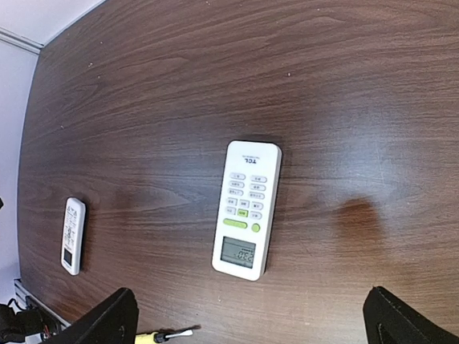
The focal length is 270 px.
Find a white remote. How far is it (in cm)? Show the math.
Location: (253, 163)
Opposite edges: (236, 276), (255, 142)
Apparent span = sqrt((255 - 236)^2 + (276 - 142)^2) = 135 px
Physical span: about 13.8 cm
Distance from the camera = focal length * physical span / apparent span = 270 * 13.8 / 135 = 27.6 cm
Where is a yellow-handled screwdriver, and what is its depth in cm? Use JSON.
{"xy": [156, 337], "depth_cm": 29.6}
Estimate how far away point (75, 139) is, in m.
0.438
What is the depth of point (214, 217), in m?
0.298
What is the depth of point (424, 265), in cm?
20.4
